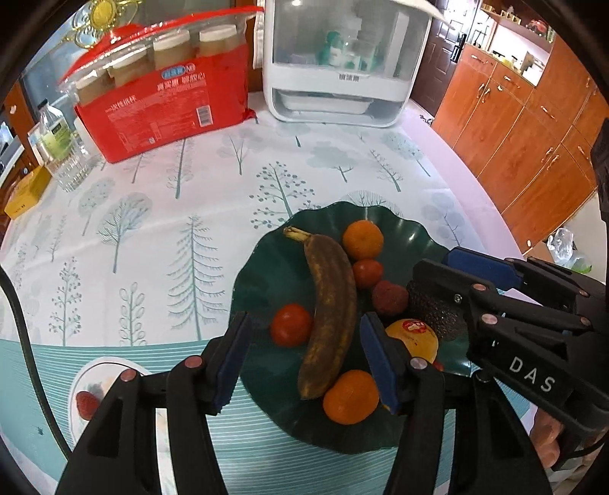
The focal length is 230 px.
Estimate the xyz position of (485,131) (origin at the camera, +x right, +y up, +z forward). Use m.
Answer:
(1.333, 0.924, 1.127)

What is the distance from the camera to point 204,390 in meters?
0.066

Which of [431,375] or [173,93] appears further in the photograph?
[173,93]

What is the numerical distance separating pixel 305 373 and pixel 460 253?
145mm

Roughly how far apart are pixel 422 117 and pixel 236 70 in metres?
2.289

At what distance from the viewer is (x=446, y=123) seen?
4.825 feet

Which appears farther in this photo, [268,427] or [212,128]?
[212,128]

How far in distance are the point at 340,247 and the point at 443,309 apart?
10.6 cm

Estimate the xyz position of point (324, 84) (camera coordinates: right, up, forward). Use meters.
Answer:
(0.031, 0.260, 0.280)

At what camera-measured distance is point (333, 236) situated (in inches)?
9.17

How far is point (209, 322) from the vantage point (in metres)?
0.200

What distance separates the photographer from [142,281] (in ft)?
0.692

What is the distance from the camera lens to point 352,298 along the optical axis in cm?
18.2

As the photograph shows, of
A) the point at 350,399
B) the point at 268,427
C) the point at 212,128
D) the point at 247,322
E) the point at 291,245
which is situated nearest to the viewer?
the point at 247,322

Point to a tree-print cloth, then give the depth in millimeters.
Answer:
[160, 213], 253 millimeters

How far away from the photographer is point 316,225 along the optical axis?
23.0 centimetres

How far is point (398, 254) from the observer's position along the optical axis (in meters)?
0.234

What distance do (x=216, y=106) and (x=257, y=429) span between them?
42.2 cm
